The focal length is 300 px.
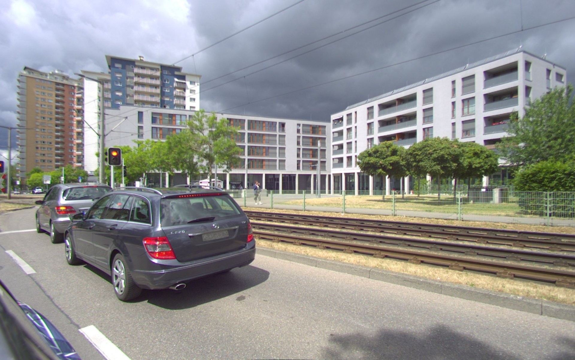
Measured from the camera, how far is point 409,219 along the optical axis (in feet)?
38.9

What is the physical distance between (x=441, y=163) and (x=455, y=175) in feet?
19.9

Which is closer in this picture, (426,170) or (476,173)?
(426,170)

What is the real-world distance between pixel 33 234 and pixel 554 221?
16.3m

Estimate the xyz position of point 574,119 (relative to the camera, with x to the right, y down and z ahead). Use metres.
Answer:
(16.62, -3.30, 17.03)

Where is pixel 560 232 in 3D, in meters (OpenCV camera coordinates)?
(7.51, 1.41, 8.10)

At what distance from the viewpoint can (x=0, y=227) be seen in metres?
11.1

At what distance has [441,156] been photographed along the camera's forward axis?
17643mm

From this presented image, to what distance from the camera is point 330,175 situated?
64.9 m

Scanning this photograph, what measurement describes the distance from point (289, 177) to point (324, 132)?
13.6 meters

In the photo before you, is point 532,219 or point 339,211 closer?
point 532,219

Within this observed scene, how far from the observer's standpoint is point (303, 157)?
7065 cm

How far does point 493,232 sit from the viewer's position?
9.06 m

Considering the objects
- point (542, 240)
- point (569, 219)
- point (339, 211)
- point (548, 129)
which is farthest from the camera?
point (548, 129)

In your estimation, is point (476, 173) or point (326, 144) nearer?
point (476, 173)

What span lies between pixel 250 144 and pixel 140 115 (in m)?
22.6

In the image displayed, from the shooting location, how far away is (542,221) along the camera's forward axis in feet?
34.4

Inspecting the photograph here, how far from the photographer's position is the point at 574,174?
35.6 ft

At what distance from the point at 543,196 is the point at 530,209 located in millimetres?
2580

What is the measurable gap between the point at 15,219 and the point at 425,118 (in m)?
46.6

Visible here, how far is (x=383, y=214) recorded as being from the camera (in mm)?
13507

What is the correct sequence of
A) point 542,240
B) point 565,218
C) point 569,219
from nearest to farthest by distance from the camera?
point 542,240 → point 565,218 → point 569,219

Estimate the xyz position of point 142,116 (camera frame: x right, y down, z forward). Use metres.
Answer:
(-27.31, -11.84, 58.01)
